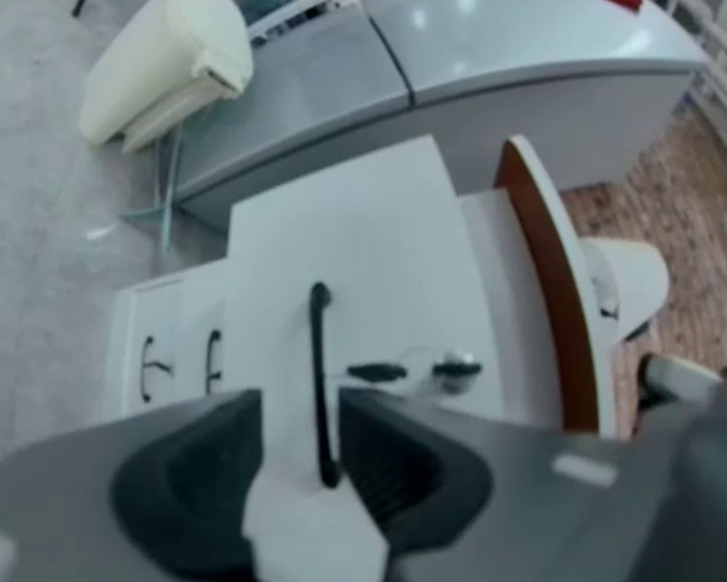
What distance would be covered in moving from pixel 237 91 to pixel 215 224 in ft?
1.472

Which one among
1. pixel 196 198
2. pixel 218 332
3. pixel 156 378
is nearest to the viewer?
pixel 218 332

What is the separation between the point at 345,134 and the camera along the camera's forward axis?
1.514 ft

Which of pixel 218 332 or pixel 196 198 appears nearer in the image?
pixel 218 332

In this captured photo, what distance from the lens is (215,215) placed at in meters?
0.647

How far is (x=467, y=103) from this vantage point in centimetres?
42.8

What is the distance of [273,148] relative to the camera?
0.453 meters

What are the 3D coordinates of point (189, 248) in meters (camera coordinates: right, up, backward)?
(-0.496, 0.118, -0.624)

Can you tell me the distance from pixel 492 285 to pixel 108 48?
0.839 m

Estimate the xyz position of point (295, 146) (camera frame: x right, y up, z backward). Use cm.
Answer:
(-12.7, 29.4, -46.3)

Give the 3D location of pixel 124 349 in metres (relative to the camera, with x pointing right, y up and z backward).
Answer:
(-0.447, -0.129, -0.360)

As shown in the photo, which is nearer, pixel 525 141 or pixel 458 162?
pixel 525 141

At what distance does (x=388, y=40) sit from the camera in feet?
1.392

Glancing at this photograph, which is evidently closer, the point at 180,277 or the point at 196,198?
the point at 180,277

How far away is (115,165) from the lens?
396mm

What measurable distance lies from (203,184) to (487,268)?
1.985 feet

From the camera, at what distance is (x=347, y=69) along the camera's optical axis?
0.432 m

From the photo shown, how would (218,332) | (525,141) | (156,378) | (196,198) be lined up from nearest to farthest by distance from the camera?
(525,141), (218,332), (156,378), (196,198)

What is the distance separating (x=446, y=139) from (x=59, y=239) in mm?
851

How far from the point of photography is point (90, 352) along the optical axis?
334 mm

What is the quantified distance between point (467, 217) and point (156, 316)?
0.488 m

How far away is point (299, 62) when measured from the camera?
0.482 meters

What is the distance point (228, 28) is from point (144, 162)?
1.367ft
